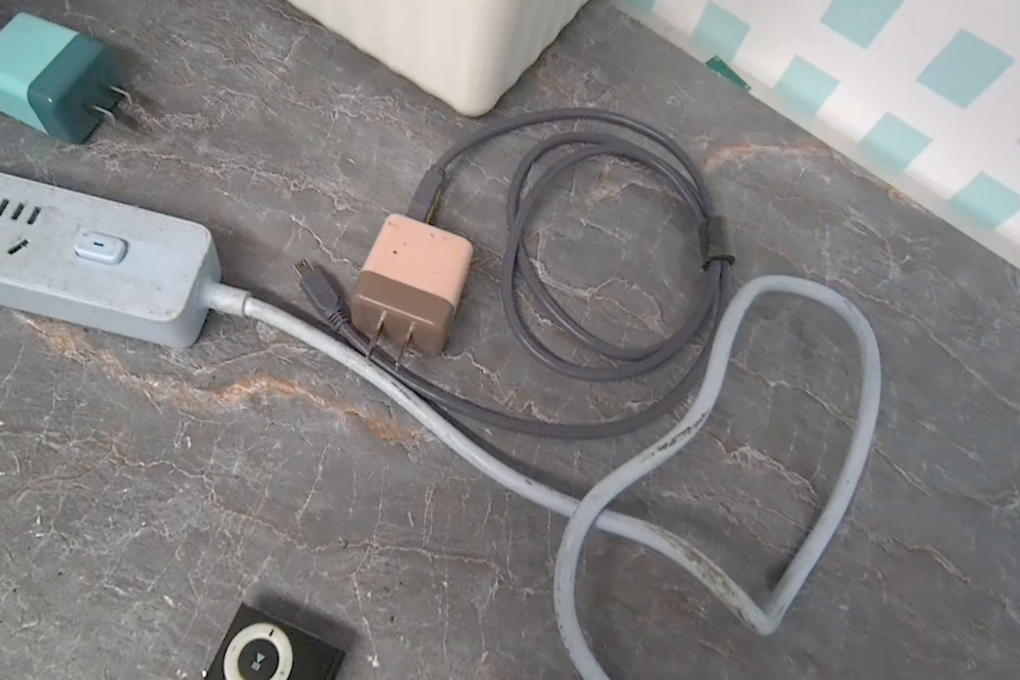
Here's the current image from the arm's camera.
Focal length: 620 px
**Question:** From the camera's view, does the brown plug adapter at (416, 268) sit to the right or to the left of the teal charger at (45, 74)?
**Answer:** Right

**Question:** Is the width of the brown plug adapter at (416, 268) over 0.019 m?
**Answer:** Yep

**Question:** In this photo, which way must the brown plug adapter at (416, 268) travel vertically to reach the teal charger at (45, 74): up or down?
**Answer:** Up

